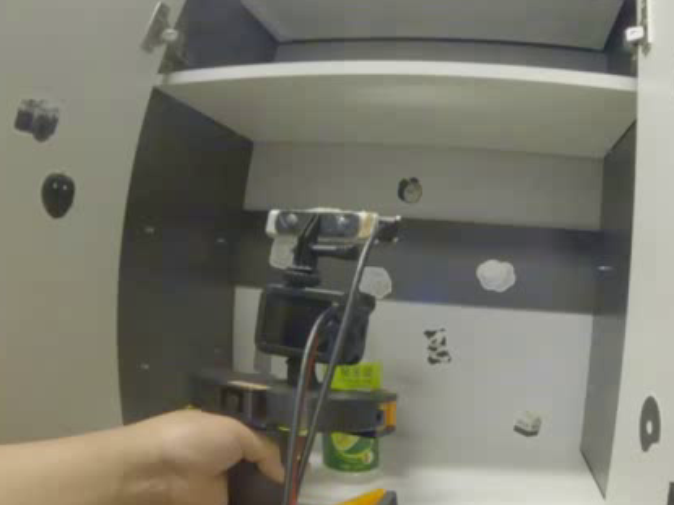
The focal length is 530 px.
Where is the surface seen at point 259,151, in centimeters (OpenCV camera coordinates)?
(-12.6, -17.0, 78.7)

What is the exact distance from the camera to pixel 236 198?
0.76m

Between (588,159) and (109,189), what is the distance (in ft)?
2.00

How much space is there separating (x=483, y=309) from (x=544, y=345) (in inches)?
4.10

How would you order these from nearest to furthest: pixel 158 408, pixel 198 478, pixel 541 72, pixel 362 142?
pixel 198 478, pixel 541 72, pixel 158 408, pixel 362 142

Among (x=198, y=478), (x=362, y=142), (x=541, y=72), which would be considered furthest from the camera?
(x=362, y=142)

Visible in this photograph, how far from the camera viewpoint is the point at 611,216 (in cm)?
57.1

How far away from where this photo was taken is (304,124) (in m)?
0.67

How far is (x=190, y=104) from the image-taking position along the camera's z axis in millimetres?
603

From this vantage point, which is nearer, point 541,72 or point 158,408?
point 541,72

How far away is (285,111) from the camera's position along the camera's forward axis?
620mm

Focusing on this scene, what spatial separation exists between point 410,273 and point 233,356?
1.004 feet

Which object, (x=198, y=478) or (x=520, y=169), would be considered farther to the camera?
(x=520, y=169)

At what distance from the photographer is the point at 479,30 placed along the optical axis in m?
0.66

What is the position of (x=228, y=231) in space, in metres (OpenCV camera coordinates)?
(-0.160, -0.035, 0.749)

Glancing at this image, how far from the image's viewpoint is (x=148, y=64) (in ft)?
1.65

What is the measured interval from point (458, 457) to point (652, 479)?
1.439ft

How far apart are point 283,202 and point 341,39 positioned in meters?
0.29

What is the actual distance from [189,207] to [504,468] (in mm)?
558

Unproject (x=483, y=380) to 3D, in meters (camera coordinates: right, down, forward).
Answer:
(0.198, 0.205, 0.691)

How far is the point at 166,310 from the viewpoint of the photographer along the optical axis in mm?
614

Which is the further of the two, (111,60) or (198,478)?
(111,60)

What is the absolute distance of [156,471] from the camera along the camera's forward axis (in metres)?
0.28
